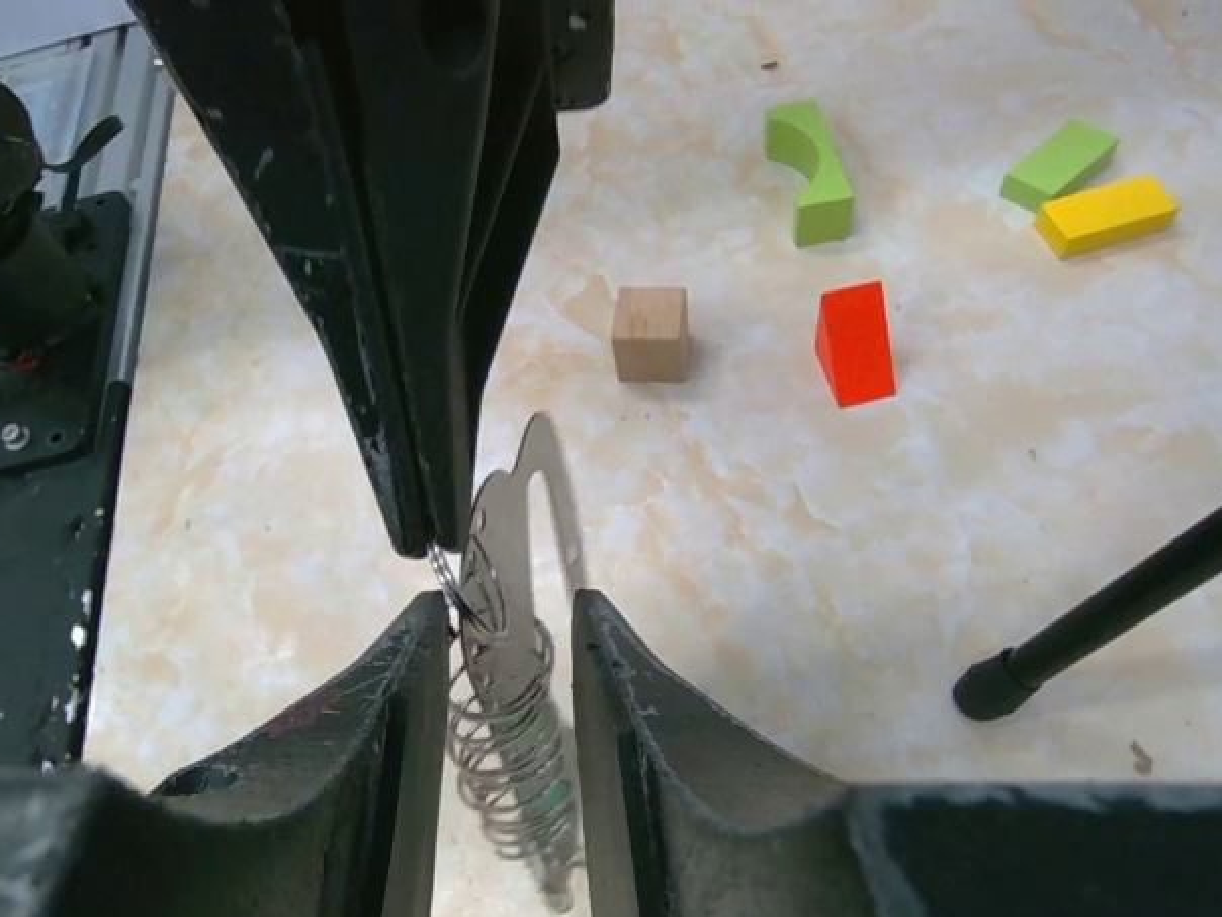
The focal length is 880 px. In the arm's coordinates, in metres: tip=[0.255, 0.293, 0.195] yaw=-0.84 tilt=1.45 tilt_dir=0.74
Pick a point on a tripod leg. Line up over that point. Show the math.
Tripod leg: pixel (1172, 557)
Where the gripper would land: (523, 643)
Error right in the image: about 0.162 m
Error up in the image: about 0.046 m
Image right, in the arm's axes = (cos(yaw), sin(yaw)) = (cos(-0.84), sin(-0.84)) = (0.667, -0.745)
Image up, in the arm's axes = (-sin(yaw), cos(yaw)) = (0.745, 0.667)
Move = error right * image right + error up * image up = 0.162 * (0.667, -0.745) + 0.046 * (0.745, 0.667) = (0.142, -0.090) m
Target = tip + move = (0.255, 0.293) + (0.142, -0.090) = (0.397, 0.203) m
Distance to move = sqrt(0.142^2 + (-0.090)^2) = 0.168 m
Lined up before moving (within 0.02 m)? 0.168 >= 0.02, so no
